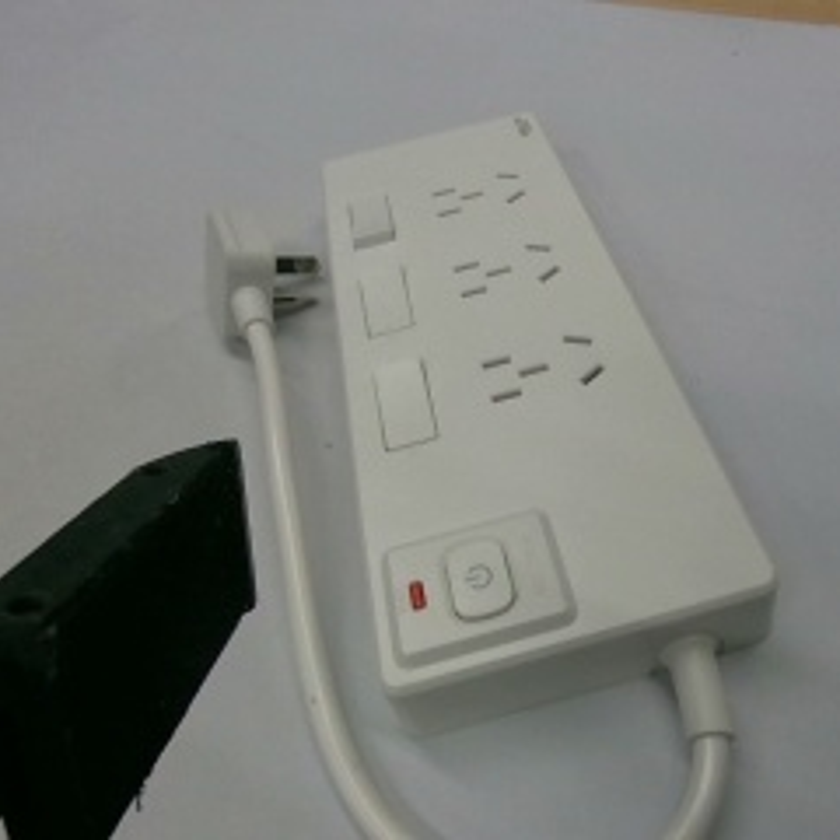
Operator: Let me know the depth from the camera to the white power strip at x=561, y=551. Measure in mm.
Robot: about 167 mm
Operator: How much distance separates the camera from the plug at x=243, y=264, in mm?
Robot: about 243 mm
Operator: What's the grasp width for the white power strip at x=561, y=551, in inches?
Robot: about 3.3 in
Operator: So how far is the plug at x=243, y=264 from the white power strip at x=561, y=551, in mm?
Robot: about 146 mm
